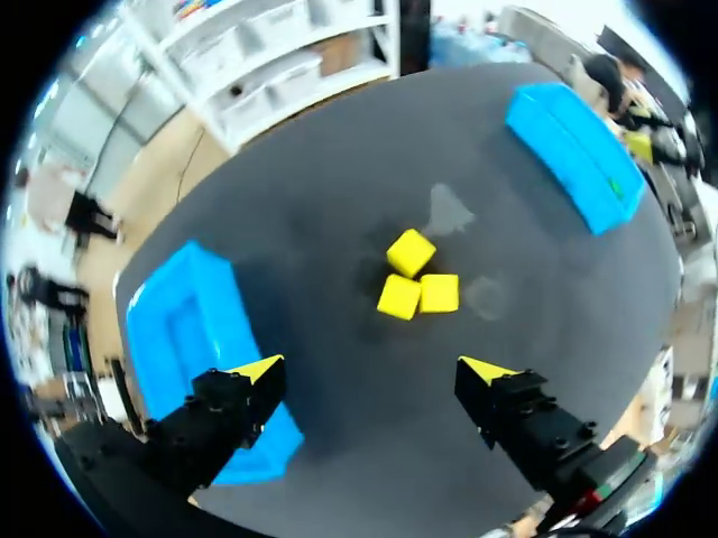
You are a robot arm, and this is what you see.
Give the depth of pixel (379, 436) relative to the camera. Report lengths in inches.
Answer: 7.6 inches or so.
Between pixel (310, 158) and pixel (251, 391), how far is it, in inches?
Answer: It comes to 11.0 inches.
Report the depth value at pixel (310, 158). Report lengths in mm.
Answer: It's roughly 270 millimeters from the lens.
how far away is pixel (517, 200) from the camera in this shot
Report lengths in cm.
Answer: Estimated at 23.7 centimeters.
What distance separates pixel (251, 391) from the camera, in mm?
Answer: About 70 millimeters from the camera.
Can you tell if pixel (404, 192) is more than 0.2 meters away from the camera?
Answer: Yes
